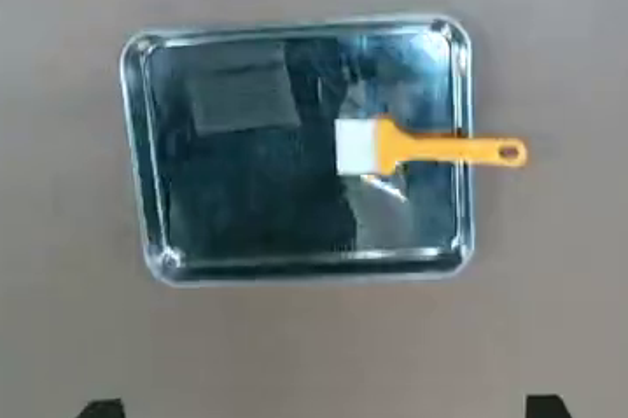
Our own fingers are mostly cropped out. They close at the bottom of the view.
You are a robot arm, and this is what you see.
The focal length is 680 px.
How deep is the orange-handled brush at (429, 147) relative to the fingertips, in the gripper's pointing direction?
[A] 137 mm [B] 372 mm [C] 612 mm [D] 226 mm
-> B
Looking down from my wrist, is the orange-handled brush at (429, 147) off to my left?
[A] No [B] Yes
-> A
